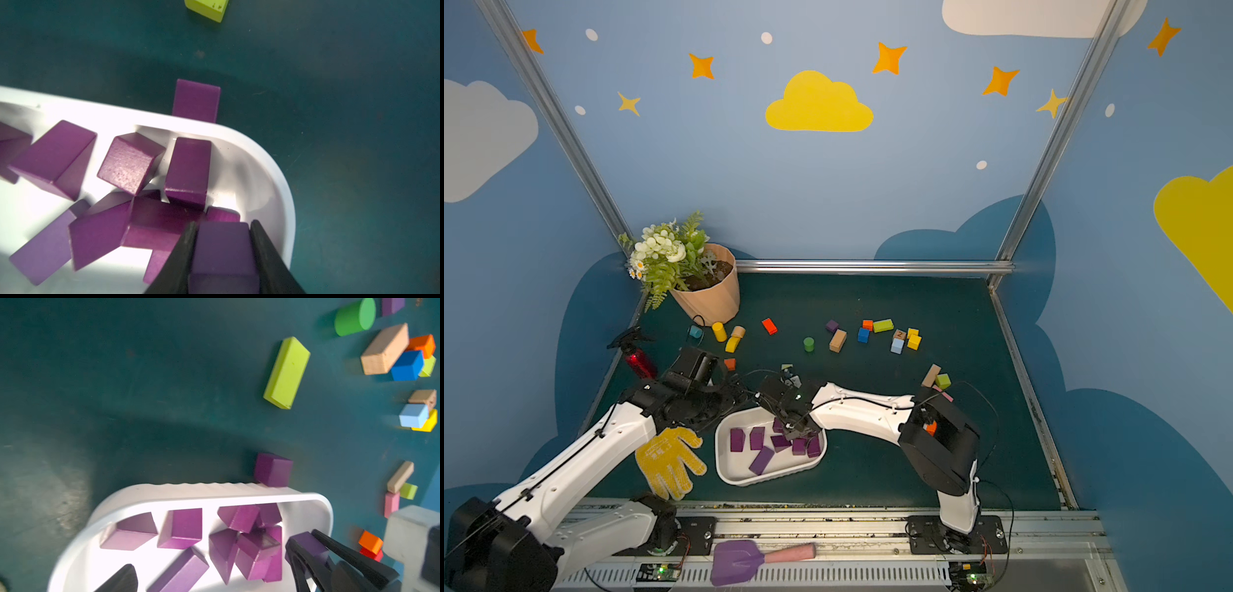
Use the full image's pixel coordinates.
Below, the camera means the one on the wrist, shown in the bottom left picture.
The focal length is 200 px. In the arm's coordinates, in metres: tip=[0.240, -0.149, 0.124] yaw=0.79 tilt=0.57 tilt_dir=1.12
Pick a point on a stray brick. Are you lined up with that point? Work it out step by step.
Stray brick: pixel (273, 469)
Where the gripper would land: (173, 481)
Error right in the image ~ 0.096 m
Error up in the image ~ 0.002 m
Image right, in the arm's axes = (cos(yaw), sin(yaw)) = (cos(0.79), sin(0.79)) = (0.704, 0.710)
Image up, in the arm's axes = (-sin(yaw), cos(yaw)) = (-0.710, 0.704)
Move = error right * image right + error up * image up = 0.096 * (0.704, 0.710) + 0.002 * (-0.710, 0.704) = (0.066, 0.070) m
New position = tip + move = (0.240, -0.149) + (0.066, 0.070) = (0.306, -0.079) m
Distance to move = sqrt(0.066**2 + 0.070**2) = 0.096 m
Lined up (within 0.02 m)? 0.096 >= 0.02, so no
